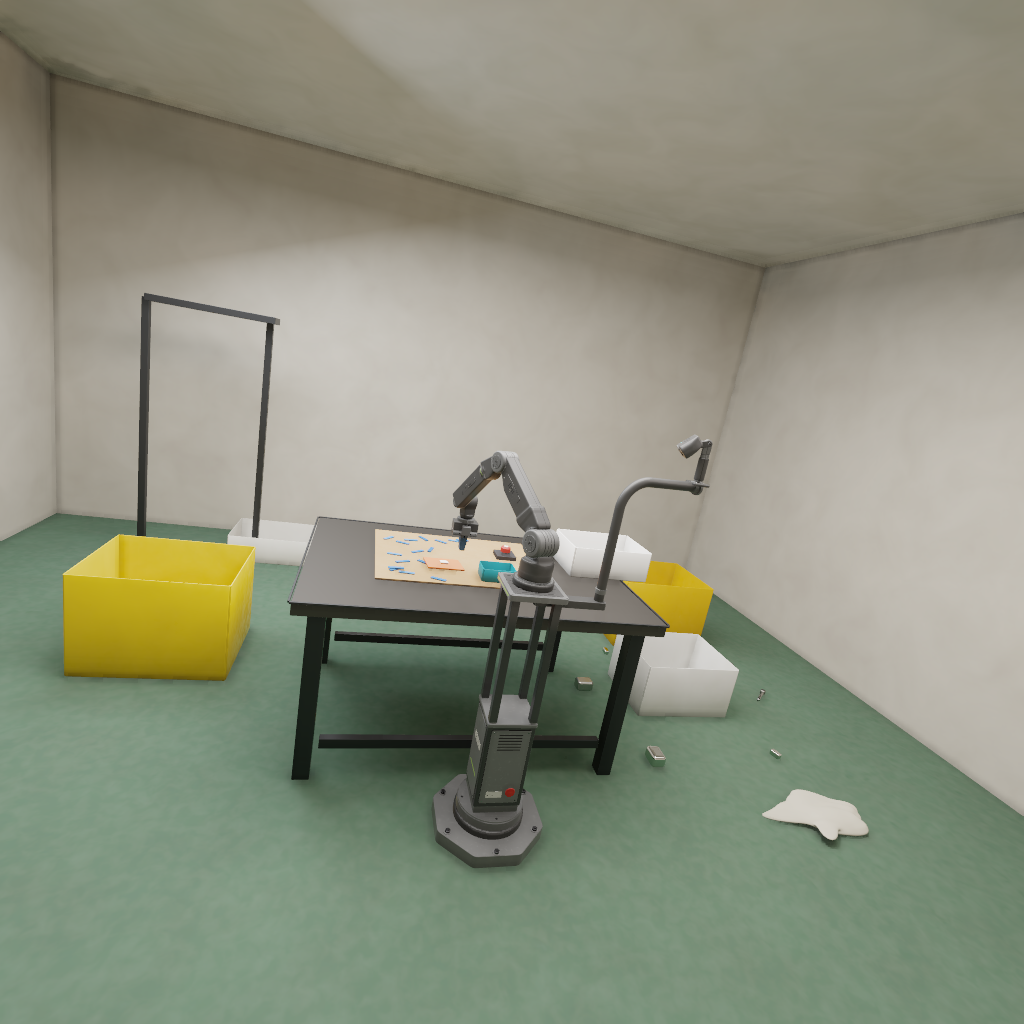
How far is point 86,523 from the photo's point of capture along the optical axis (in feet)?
12.950

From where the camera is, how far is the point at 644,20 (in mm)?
1942

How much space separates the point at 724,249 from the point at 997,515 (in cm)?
278.1

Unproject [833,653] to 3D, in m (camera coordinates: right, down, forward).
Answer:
(2.120, 0.933, 3.668)

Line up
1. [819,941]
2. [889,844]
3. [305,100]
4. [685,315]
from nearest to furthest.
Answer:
[819,941]
[889,844]
[305,100]
[685,315]

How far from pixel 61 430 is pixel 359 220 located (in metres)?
2.564

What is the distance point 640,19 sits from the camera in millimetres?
1941

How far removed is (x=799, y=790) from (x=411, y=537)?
2049mm

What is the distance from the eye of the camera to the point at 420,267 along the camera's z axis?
4144 mm

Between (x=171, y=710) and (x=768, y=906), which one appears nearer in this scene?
(x=768, y=906)

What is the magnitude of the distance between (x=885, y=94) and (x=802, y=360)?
2.306 m

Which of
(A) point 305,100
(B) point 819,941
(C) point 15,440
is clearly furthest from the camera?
(C) point 15,440

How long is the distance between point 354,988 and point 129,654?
65.87 inches

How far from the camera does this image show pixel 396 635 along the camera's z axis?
2.843 metres

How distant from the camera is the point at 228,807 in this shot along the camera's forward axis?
1843 millimetres

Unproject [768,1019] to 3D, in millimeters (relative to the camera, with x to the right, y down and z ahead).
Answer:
(689, 1364, 1495)

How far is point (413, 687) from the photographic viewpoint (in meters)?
2.704

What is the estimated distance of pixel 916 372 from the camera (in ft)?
10.919

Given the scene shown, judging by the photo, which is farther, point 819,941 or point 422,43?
point 422,43

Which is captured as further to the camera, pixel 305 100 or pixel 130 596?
pixel 305 100

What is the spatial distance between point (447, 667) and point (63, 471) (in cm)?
324.1

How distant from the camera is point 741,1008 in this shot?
4.954 feet

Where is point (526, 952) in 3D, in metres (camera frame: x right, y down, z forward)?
(0.040, 1.230, 1.553)
